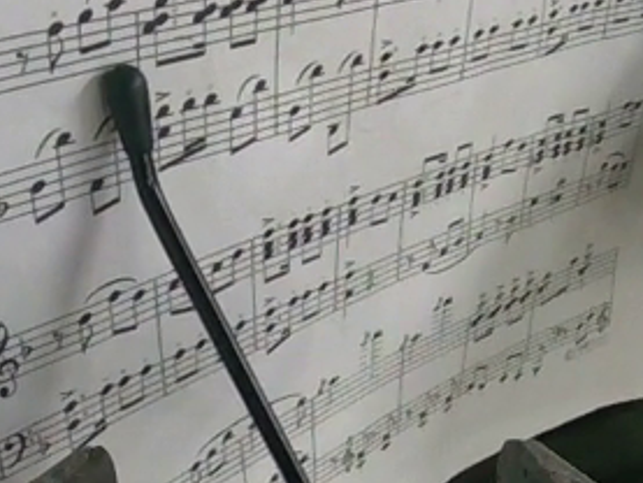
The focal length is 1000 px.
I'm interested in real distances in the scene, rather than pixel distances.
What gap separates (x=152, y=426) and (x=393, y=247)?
0.203 feet

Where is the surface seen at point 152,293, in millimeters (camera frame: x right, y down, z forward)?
(-27, 9, 159)

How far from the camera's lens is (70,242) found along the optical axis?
0.14 meters

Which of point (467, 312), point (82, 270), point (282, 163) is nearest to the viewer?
point (82, 270)

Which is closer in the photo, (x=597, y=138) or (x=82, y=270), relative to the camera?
(x=82, y=270)

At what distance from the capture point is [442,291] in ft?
0.71

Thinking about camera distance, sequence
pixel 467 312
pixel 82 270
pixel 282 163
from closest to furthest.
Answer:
pixel 82 270
pixel 282 163
pixel 467 312

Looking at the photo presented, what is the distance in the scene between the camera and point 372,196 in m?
0.19

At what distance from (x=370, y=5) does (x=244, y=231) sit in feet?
0.14

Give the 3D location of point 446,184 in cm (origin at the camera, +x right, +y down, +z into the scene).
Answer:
(2.5, -1.1, 20.5)

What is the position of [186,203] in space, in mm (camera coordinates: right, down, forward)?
(-21, -6, 157)

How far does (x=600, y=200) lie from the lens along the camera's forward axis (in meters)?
0.25

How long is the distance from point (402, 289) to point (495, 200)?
0.03m

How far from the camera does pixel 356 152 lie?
18.2 centimetres

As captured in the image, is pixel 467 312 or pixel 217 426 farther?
pixel 467 312

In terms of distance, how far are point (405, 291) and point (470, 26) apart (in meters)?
0.05

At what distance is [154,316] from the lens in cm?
16.0

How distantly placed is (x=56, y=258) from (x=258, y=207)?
3.9 centimetres

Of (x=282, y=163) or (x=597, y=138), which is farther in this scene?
(x=597, y=138)

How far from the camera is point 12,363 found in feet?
0.47

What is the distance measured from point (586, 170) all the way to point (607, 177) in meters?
0.01

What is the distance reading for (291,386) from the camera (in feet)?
0.63

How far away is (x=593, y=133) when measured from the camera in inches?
9.25
